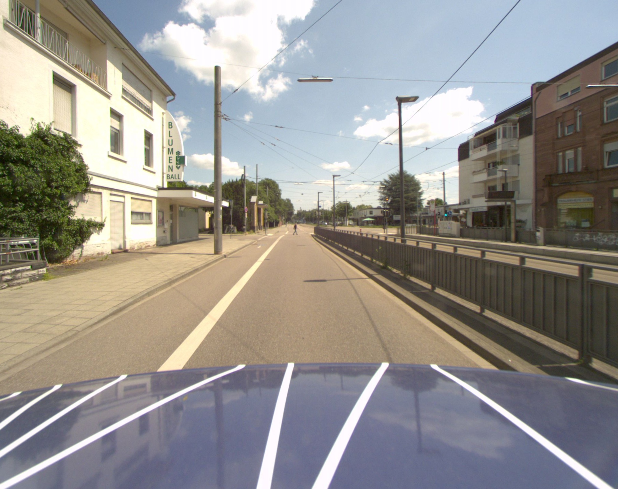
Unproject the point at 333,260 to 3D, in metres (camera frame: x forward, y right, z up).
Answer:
(12.50, 1.02, -0.69)

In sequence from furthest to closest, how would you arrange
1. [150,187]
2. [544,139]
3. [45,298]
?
[544,139], [150,187], [45,298]

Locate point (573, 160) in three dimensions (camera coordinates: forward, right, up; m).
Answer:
(24.87, 22.41, 7.23)

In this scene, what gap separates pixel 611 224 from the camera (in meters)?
22.4

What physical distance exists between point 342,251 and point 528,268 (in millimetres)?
7756

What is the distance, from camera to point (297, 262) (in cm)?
1219

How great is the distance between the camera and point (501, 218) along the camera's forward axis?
3306 centimetres

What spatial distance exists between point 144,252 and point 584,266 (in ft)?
65.1

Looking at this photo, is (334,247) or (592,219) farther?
(592,219)

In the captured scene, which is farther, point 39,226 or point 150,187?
point 150,187

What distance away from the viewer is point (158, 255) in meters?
13.2

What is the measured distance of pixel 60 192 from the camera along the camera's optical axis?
839cm

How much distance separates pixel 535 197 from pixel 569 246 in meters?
16.8

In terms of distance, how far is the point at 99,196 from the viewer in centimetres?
1119

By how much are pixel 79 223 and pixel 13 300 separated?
5.62m

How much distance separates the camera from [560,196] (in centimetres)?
2462

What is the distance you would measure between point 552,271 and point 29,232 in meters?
17.6

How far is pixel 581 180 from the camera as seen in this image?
23.7 m

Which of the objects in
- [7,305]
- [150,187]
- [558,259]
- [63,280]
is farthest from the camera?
[150,187]

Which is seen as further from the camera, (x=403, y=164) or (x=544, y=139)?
(x=544, y=139)

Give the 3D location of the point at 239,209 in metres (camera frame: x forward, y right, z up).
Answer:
(34.74, -8.98, 4.52)

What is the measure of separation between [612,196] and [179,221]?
3208 centimetres

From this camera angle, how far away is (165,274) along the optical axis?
8637mm
